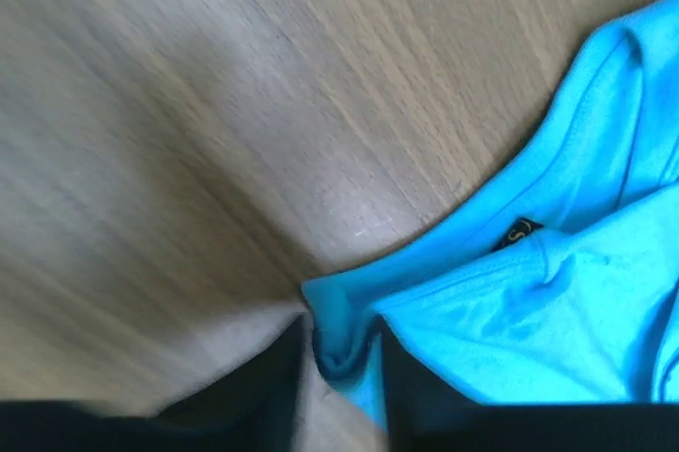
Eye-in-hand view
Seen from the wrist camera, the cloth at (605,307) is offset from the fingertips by 117 millimeters to the right.
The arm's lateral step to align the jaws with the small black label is 68 millimeters to the right.
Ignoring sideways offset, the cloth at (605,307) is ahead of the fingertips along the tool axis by 36 millimeters.
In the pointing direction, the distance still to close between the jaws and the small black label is 40 millimeters.
